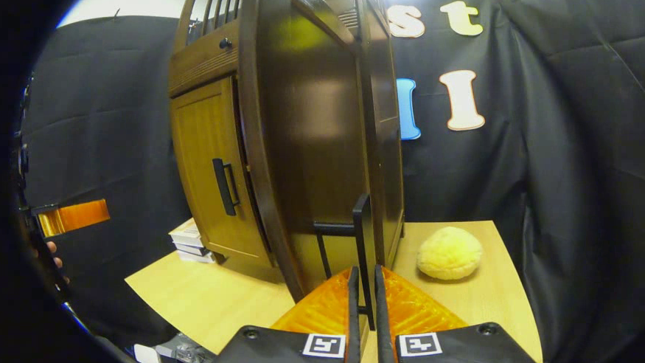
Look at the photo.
Question: Say whether pixel x=289, y=161 sits closer to the lens than pixel x=534, y=255 does. Return JSON.
Answer: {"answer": true}

Question: Say whether pixel x=461, y=67 sits closer to the lens than pixel x=193, y=52 does. Return JSON.
Answer: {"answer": false}

Question: Say whether pixel x=253, y=71 sits closer to the lens than pixel x=281, y=236 does. Return JSON.
Answer: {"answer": true}

Question: what is distance of pixel x=409, y=184 to the camera
Answer in centimetres. Return JSON.
Answer: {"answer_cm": 105.0}

Question: Any idea how far pixel x=289, y=161 is from pixel x=281, y=236, in centimetres? Return JSON.
Answer: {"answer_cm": 5.4}

Question: how far away is pixel x=253, y=71 from pixel x=409, y=184
Answer in centimetres. Return JSON.
Answer: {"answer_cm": 104.0}

